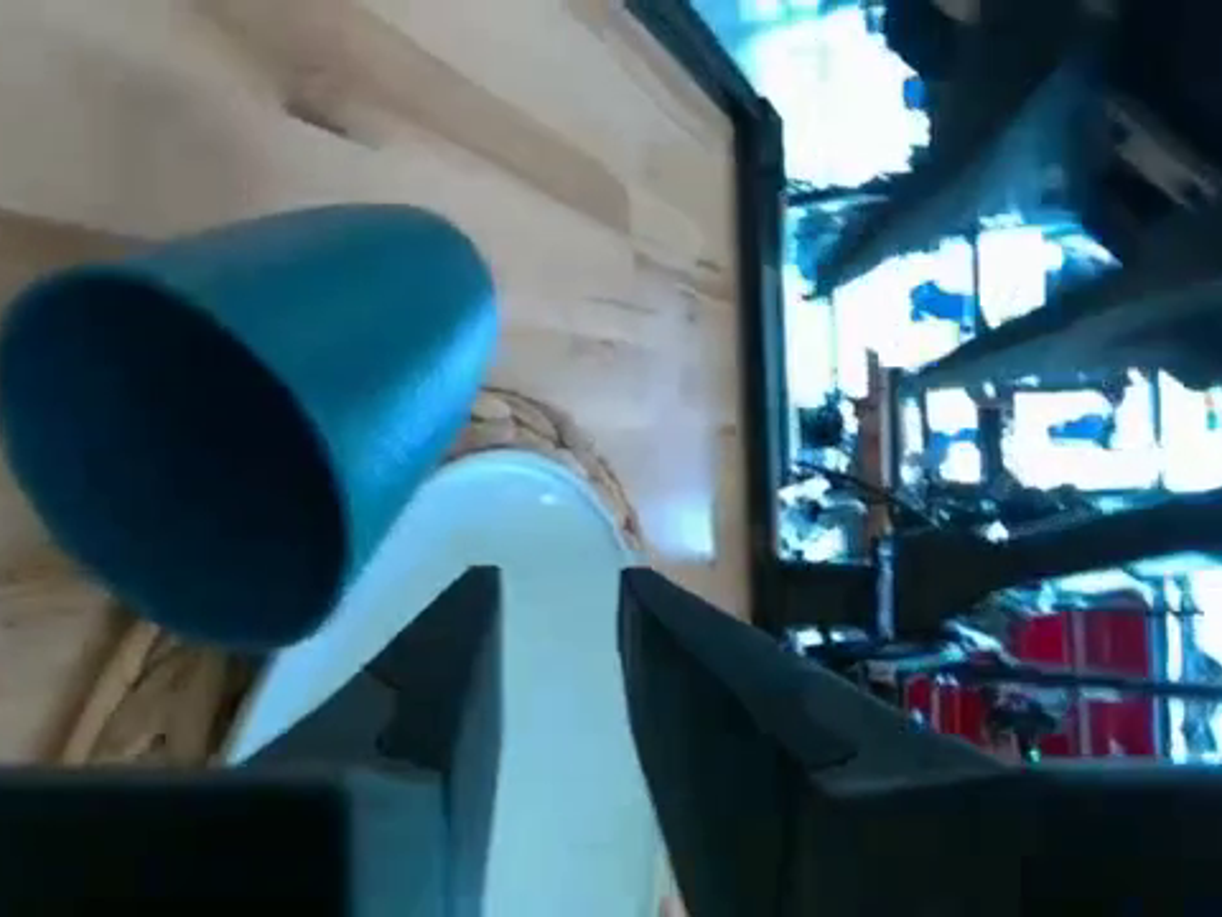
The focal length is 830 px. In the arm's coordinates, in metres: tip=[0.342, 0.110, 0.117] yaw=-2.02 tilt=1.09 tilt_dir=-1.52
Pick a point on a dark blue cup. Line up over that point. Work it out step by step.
Dark blue cup: pixel (222, 475)
Where the gripper would land: (220, 593)
Gap right in the picture ≈ 0.011 m
Gap up in the picture ≈ 0.023 m
Picture right, in the arm's axes = (cos(yaw), sin(yaw)) = (cos(-2.02), sin(-2.02)) = (-0.434, -0.901)
Picture up, in the arm's axes = (-sin(yaw), cos(yaw)) = (0.901, -0.434)
Move = gap right × picture right + gap up × picture up = 0.011 × (-0.434, -0.901) + 0.023 × (0.901, -0.434) = (0.016, -0.020) m
Goal = tip + move = (0.342, 0.110) + (0.016, -0.020) = (0.358, 0.090) m
Distance to move = √(0.016² + (-0.020)²) = 0.026 m
Lined up to begin with (within 0.02 m)? 0.026 ≥ 0.02, so no
